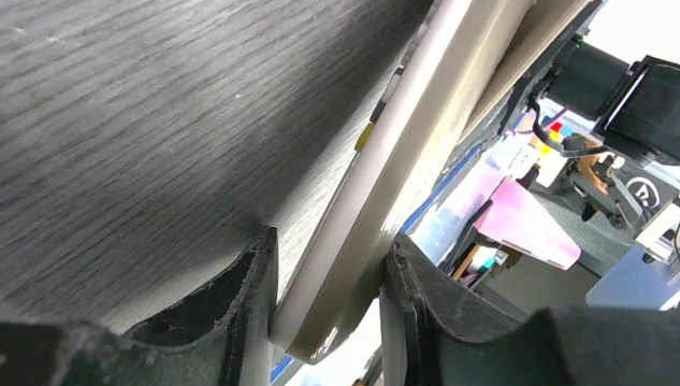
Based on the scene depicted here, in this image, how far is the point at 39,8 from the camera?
0.055 m

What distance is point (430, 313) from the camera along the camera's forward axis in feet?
0.259

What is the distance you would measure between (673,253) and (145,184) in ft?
3.605

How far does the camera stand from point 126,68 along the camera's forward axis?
0.070m

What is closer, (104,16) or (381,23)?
(104,16)

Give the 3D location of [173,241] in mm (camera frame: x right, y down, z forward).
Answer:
(-39, 11, 110)

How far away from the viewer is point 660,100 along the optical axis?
392mm

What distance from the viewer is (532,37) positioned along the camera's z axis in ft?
0.415

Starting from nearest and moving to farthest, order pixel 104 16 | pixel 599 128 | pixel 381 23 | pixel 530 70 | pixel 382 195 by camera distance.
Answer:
pixel 104 16 → pixel 382 195 → pixel 381 23 → pixel 530 70 → pixel 599 128

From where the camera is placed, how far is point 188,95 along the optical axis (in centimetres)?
8.5

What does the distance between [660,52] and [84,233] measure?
809 mm

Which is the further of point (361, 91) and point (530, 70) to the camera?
point (530, 70)

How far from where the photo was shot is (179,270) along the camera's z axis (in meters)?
0.120

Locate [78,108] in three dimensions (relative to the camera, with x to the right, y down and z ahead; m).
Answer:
(-0.039, -0.013, 0.068)

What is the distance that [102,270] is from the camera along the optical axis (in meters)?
0.095

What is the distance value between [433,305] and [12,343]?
0.065 m

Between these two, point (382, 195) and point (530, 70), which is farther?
point (530, 70)

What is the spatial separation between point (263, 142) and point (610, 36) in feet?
2.499

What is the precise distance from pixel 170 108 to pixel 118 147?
0.037 ft

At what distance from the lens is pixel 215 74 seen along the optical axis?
87mm

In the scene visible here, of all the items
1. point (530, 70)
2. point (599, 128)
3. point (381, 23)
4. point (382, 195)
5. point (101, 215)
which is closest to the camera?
point (101, 215)

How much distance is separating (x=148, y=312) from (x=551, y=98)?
44.3cm

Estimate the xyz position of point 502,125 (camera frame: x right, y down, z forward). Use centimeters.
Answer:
(14.9, -6.2, 42.2)
